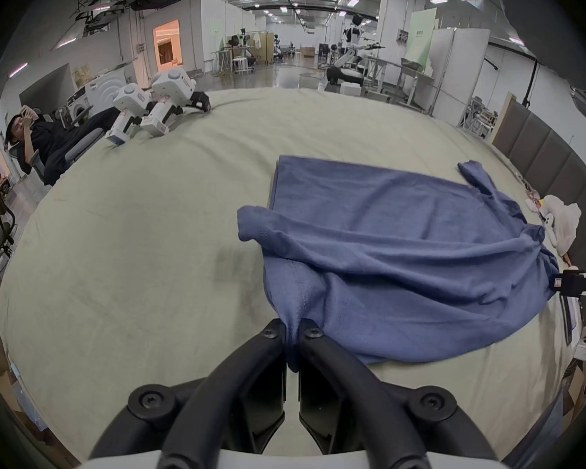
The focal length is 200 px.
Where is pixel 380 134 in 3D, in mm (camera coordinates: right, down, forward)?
(225, -259, 432)

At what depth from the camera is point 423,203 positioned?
272 millimetres

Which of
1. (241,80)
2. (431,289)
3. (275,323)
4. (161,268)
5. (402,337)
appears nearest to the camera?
(275,323)

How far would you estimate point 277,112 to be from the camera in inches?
18.89

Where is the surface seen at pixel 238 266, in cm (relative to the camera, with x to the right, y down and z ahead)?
(-5.6, 3.3, 19.6)

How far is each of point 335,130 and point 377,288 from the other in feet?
1.25

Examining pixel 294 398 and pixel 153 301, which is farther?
pixel 153 301

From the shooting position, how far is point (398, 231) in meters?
0.23

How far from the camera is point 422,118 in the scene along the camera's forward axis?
0.64 metres

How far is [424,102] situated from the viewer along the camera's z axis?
8.266ft

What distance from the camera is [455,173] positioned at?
0.36 metres

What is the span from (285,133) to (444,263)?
1.242 ft

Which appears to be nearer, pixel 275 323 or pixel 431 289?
pixel 275 323

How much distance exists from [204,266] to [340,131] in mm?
408

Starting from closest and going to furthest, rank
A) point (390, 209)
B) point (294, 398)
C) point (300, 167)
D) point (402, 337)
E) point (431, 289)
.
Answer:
point (294, 398), point (402, 337), point (431, 289), point (390, 209), point (300, 167)

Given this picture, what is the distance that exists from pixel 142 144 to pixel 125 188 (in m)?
0.21

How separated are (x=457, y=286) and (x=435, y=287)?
35 millimetres

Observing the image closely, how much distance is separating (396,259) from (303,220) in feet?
0.38

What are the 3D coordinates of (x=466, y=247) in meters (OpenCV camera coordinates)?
(0.241, 0.018, 0.203)

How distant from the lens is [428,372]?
5.17 inches

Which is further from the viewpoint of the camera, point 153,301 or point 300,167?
point 300,167

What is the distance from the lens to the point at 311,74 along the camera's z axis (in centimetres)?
364.5

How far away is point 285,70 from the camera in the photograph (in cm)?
390.4
